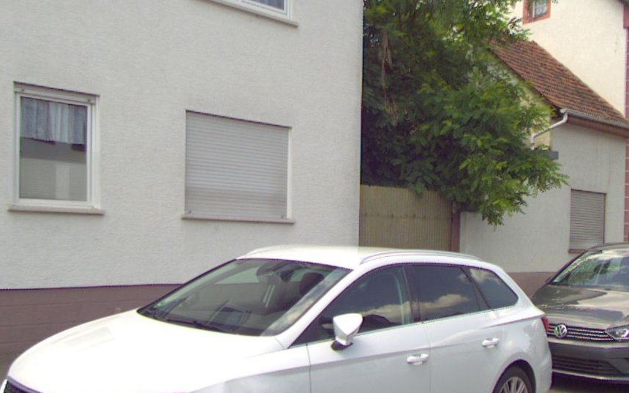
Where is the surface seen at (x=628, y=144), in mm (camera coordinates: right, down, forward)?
(7851, -1215, 19045)

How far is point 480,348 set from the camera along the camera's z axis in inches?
200

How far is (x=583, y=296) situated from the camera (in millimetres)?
8025

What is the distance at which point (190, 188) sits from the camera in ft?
32.3

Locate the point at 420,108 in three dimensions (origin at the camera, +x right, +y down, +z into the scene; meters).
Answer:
(1.98, -1.58, 14.06)

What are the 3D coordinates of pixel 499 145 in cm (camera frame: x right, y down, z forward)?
(323, -85, 1315)

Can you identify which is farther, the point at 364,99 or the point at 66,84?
the point at 364,99

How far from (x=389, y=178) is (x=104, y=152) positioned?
21.5 ft

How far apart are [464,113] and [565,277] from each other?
183 inches

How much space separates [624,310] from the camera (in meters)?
7.53

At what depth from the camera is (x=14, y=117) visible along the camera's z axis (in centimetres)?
819

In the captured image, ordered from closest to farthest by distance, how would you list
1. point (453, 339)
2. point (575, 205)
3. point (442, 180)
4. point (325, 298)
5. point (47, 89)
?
point (325, 298)
point (453, 339)
point (47, 89)
point (442, 180)
point (575, 205)

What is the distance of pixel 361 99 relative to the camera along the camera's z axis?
12.4m

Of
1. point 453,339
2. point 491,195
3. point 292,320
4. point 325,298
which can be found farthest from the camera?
point 491,195

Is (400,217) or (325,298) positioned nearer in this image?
(325,298)

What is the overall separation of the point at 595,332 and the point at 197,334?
511 centimetres

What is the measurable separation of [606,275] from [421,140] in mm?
4756

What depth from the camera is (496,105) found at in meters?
12.7

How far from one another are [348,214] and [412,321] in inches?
287

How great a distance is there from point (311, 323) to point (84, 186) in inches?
222

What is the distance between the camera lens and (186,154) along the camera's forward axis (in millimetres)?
9812

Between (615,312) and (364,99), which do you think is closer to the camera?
(615,312)

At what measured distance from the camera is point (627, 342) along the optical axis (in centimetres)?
727
